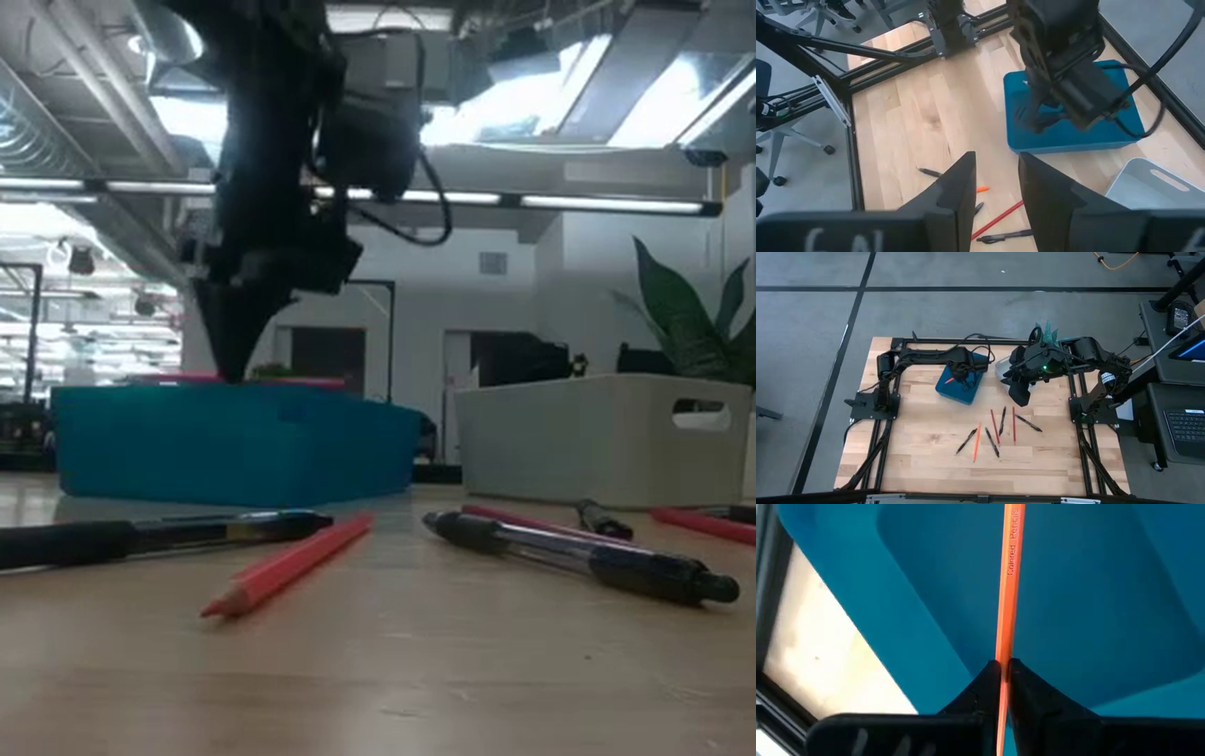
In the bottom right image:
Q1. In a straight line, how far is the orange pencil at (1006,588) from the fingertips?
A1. approx 1.6 inches

